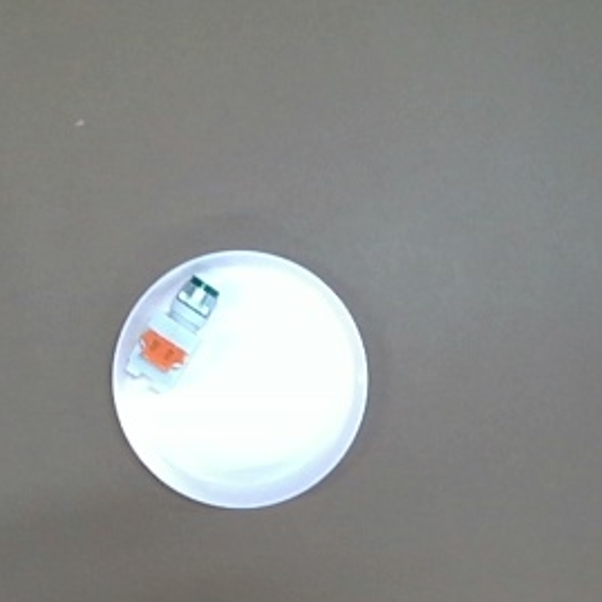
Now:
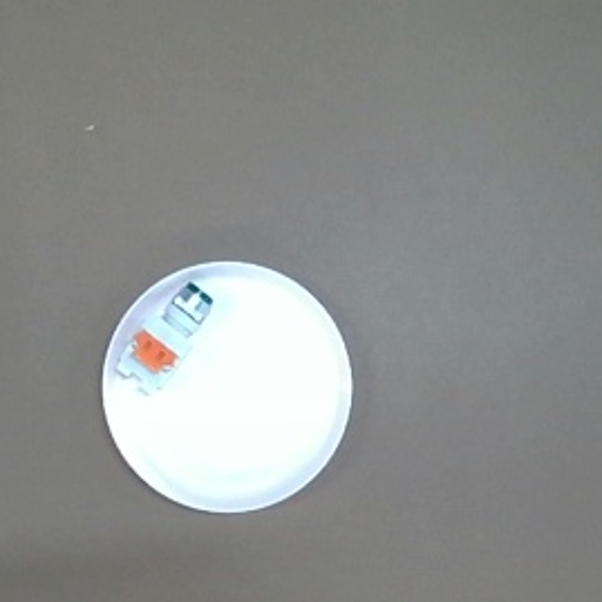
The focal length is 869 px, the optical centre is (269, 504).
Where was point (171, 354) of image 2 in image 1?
[179, 352]
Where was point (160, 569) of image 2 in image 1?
[185, 568]
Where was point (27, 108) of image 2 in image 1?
[14, 108]
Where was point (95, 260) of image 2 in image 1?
[95, 260]
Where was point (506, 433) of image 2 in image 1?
[531, 405]
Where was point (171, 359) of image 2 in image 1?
[180, 356]
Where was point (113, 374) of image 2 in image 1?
[122, 376]
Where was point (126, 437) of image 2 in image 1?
[141, 438]
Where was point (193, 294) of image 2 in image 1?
[197, 287]
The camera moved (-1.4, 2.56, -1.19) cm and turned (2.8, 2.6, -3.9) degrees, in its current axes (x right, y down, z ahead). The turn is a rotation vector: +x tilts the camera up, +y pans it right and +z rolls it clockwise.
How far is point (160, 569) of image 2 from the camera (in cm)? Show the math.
In image 1: (185, 568)
Lens distortion: small
Corrected for the turn = (185, 568) rotated by (-2.8, -2.6, 3.9) degrees = (139, 604)
Disparity in y = 604 - 569 = 35 px
Pixels from centre = 604 - 504 = 100 px
Depth = (focal length · move down - pixels from centre · move ahead) / disparity = (869 · 2.56 - 100 · (-1.19)) / 35 = (2224.64 - (-119)) / 35 = 2343.64 / 35 = 67.0 cm
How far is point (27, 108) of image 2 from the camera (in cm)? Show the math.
In image 1: (14, 108)
Lens distortion: small
Corrected for the turn = (14, 108) rotated by (-2.8, -2.6, 3.9) degrees = (3, 136)
Disparity in y = 136 - 108 = 28 px
Pixels from centre = 136 - 504 = -368 px
Depth = (focal length · move down - pixels from centre · move ahead) / disparity = (869 · 2.56 - (-368) · (-1.19)) / 28 = (2224.64 - 437.92) / 28 = 1786.72 / 28 = 63.8 cm
